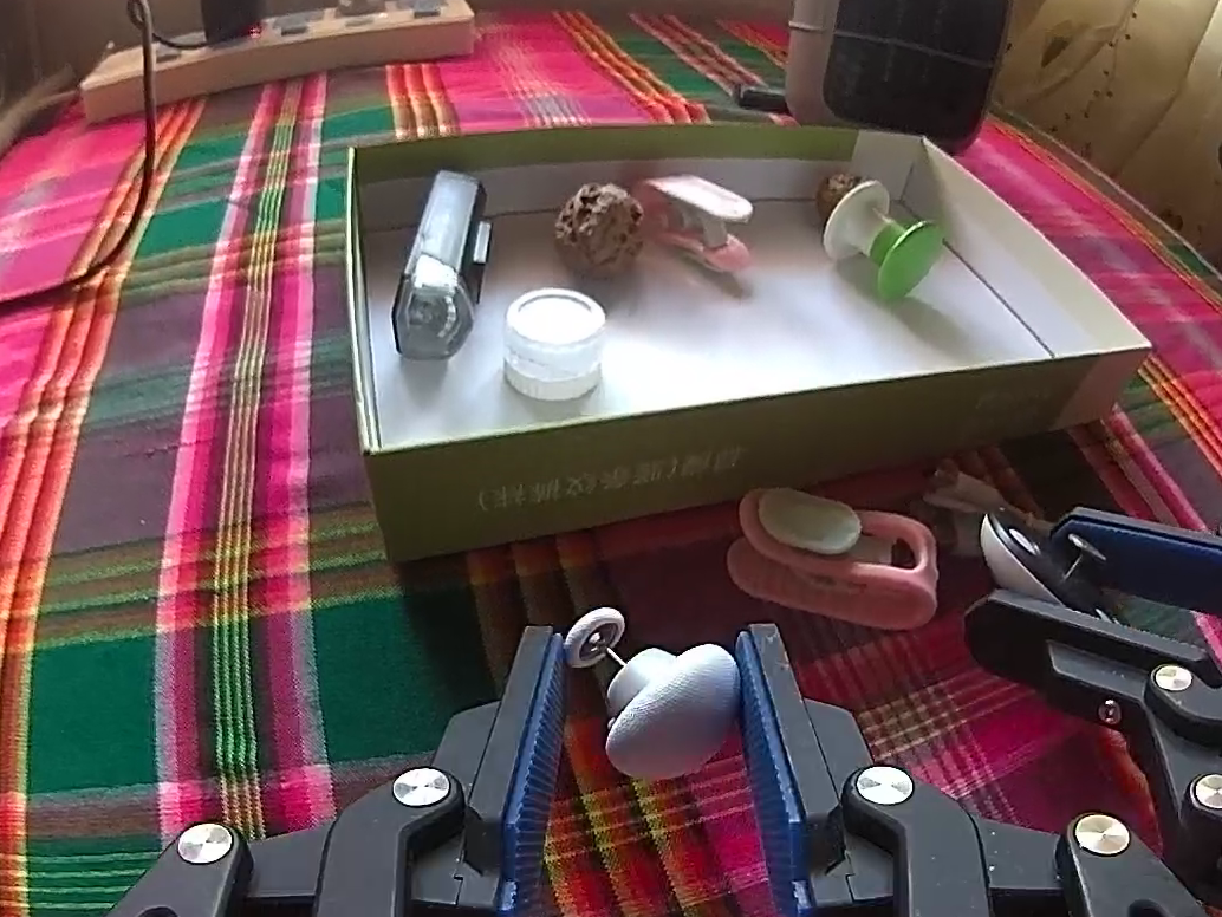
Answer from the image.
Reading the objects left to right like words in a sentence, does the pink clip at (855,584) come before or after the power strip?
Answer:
after
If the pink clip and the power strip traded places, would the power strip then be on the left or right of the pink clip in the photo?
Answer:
right
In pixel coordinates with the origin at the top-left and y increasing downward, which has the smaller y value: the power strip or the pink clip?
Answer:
the power strip
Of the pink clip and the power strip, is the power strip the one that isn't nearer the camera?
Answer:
yes
